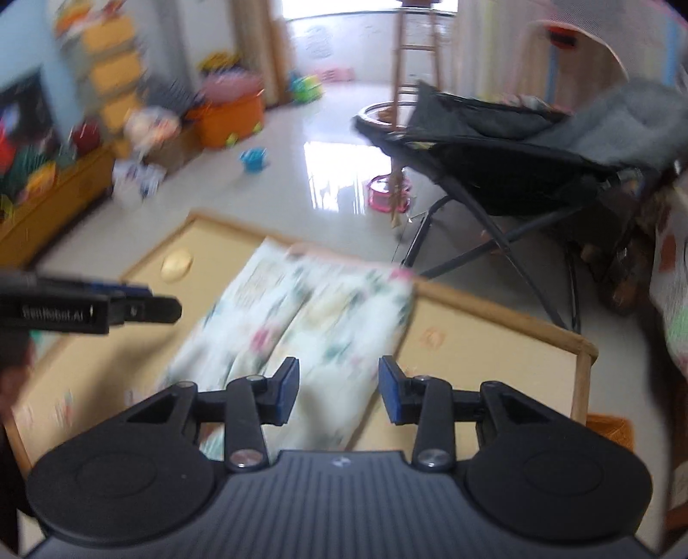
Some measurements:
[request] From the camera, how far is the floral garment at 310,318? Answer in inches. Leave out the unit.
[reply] 9.1
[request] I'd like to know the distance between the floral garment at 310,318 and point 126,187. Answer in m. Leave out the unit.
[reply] 1.775
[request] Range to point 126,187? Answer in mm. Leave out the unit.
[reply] 1432
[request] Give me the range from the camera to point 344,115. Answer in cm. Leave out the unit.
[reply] 226.6
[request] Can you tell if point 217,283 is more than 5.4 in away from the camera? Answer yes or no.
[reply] yes
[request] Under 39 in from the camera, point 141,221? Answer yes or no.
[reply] no
